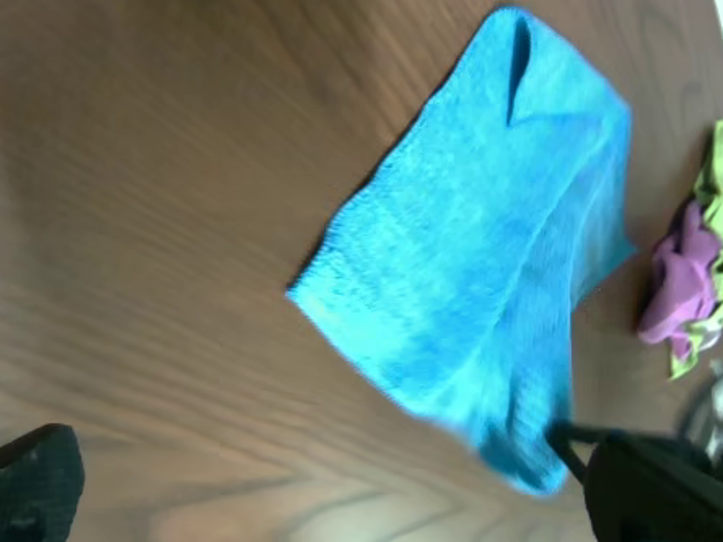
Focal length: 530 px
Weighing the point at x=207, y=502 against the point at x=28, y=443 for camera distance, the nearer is the point at x=28, y=443.
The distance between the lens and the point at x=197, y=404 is twenty-five centimetres.
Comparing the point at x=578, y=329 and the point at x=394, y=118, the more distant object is the point at x=578, y=329.
